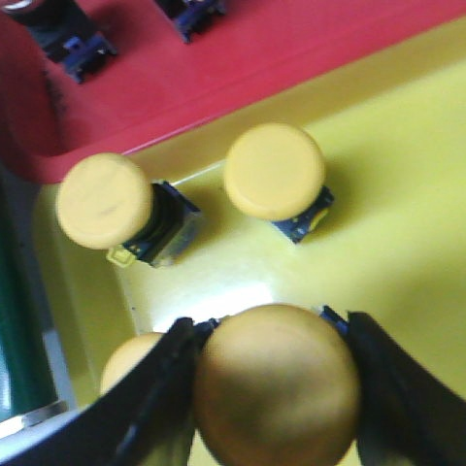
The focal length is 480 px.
Q1. For my lab report, what is the width of the yellow button seen at column 275, row 169?
A1. 3.7 centimetres

